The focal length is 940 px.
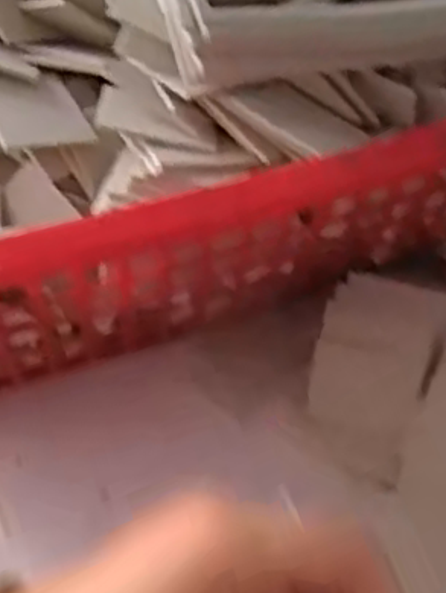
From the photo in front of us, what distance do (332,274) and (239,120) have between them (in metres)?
0.109

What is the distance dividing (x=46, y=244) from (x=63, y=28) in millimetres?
169

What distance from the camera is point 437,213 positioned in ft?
1.549

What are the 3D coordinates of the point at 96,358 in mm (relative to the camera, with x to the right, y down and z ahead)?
(-63, 30, 493)

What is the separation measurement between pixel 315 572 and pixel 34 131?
0.849 feet

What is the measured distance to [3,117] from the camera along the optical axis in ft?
1.477

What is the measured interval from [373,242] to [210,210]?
14.4 cm

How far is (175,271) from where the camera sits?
0.420 m

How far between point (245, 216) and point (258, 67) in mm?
63

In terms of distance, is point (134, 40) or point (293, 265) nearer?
point (134, 40)

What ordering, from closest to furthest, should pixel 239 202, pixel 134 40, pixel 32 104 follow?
pixel 239 202 → pixel 134 40 → pixel 32 104

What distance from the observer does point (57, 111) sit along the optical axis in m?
0.448

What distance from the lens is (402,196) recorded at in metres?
0.433

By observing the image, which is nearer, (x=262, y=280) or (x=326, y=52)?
(x=326, y=52)

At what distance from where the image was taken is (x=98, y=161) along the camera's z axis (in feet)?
1.434

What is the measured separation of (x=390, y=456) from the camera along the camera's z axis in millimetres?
464

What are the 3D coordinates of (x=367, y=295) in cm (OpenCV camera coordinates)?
(7.3, 0.0, 47.6)

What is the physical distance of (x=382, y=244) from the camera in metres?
0.484

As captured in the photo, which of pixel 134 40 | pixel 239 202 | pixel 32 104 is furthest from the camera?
pixel 32 104

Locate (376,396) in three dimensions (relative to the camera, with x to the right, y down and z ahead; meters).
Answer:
(0.075, 0.048, 0.465)

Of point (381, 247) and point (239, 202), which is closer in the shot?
point (239, 202)

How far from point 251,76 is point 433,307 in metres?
0.157

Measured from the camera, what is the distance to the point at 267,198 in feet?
1.206
